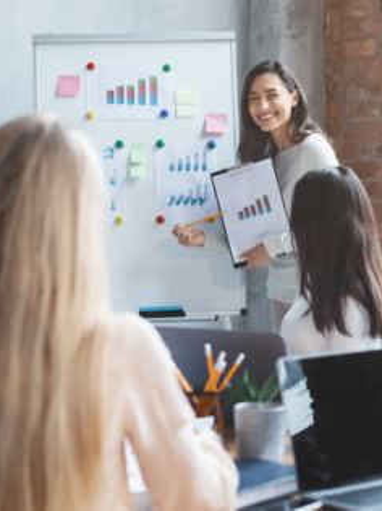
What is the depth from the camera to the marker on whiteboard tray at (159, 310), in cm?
355.5
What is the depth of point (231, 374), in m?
1.815
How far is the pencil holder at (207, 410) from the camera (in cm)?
182.8
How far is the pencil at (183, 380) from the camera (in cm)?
182.0
